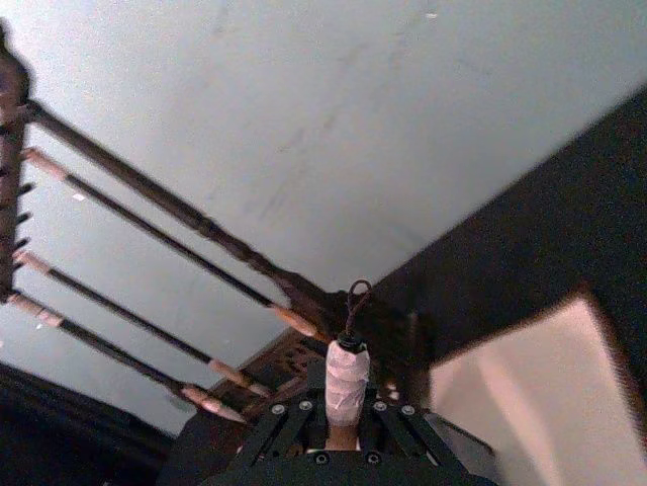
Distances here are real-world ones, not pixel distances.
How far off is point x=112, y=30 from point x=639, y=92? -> 434mm
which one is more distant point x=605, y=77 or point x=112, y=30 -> point x=112, y=30
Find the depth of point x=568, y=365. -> 217mm
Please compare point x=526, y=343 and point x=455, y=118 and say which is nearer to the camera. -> point x=526, y=343
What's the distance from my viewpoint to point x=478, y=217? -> 380mm
